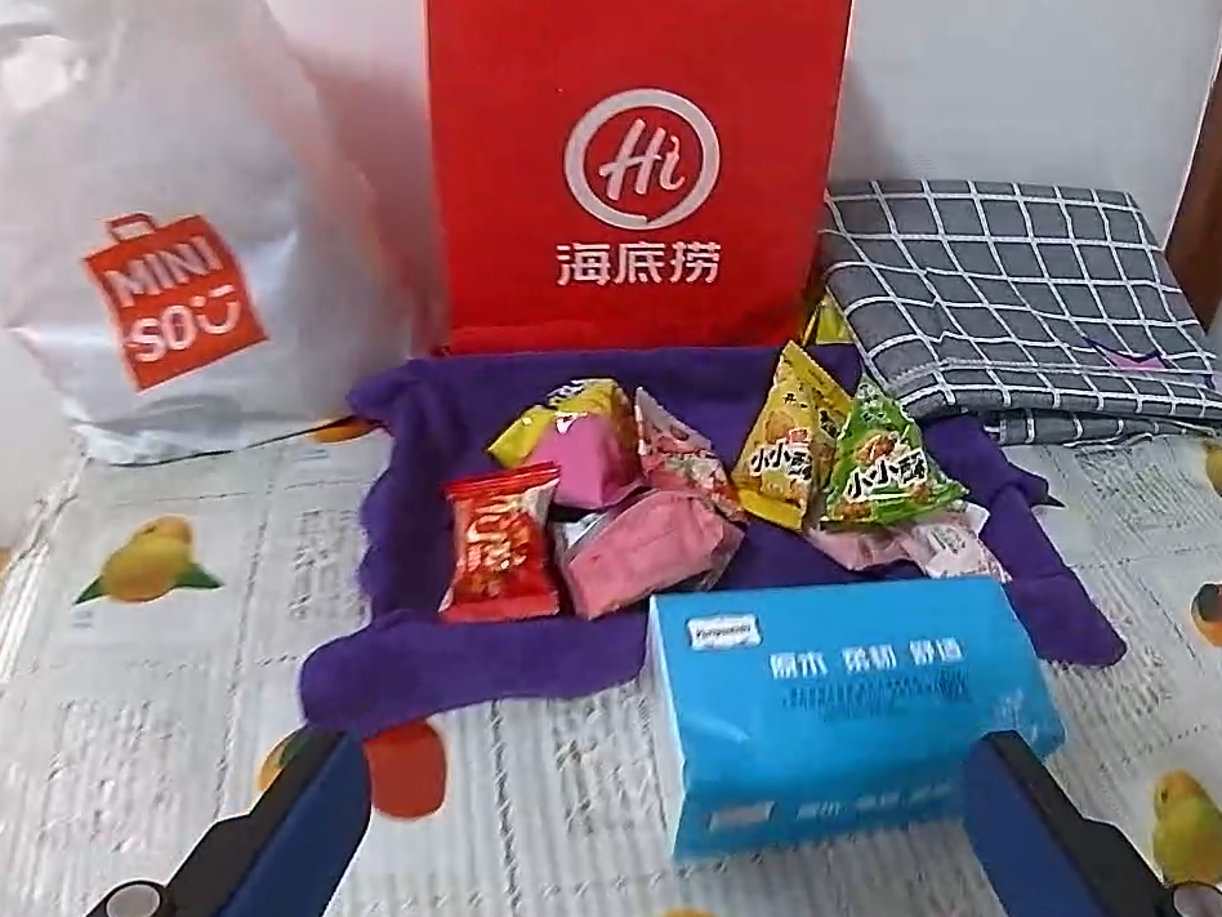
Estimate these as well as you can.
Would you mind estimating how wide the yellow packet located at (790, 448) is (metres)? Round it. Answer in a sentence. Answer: The yellow packet located at (790, 448) measures 0.04 metres across.
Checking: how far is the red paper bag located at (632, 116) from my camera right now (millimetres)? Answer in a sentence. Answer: From where the picture was taken, the red paper bag located at (632, 116) is about 382 millimetres away.
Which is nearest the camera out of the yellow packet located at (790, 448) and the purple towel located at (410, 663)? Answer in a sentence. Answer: Of the yellow packet located at (790, 448) and the purple towel located at (410, 663), the one in front from the camera's view is the purple towel.
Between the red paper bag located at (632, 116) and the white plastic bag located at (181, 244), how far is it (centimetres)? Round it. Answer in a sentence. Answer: The Euclidean distance from the white plastic bag located at (181, 244) to the red paper bag located at (632, 116) measures 25 centimetres.
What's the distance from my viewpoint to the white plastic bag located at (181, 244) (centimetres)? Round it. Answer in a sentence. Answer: The estimated depth of the white plastic bag located at (181, 244) from the camera is 34 centimetres.
